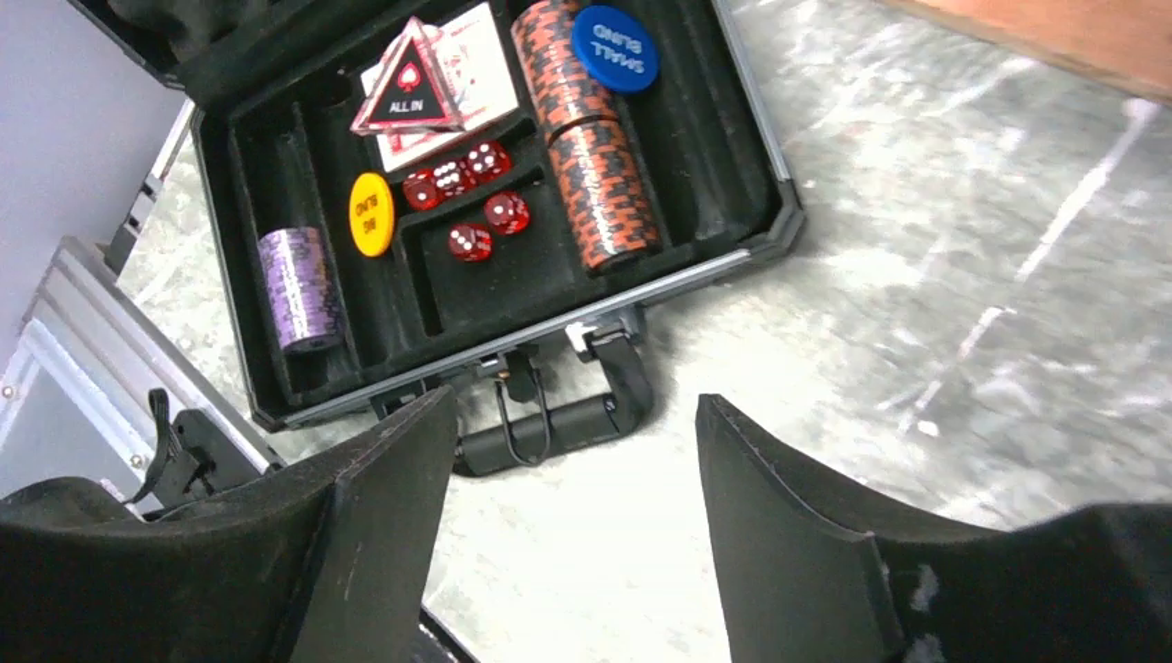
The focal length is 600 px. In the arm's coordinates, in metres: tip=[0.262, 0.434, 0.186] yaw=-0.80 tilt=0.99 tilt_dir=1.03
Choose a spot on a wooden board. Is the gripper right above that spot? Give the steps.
Wooden board: pixel (1104, 37)
Going straight down, the gripper lands at: (708, 387)
Offset right in the picture ≈ 0.170 m
Offset up in the picture ≈ 0.145 m
Picture right, in the arm's axes = (cos(yaw), sin(yaw)) = (cos(-0.80), sin(-0.80)) = (0.697, -0.717)
Picture up, in the arm's axes = (-sin(yaw), cos(yaw)) = (0.717, 0.697)
Move = offset right × picture right + offset up × picture up = 0.170 × (0.697, -0.717) + 0.145 × (0.717, 0.697) = (0.222, -0.021) m
Goal = tip + move = (0.262, 0.434) + (0.222, -0.021) = (0.484, 0.413) m
Distance to move = √(0.222² + (-0.021)²) = 0.223 m
Lined up (within 0.02 m)? 0.223 ≥ 0.02, so no
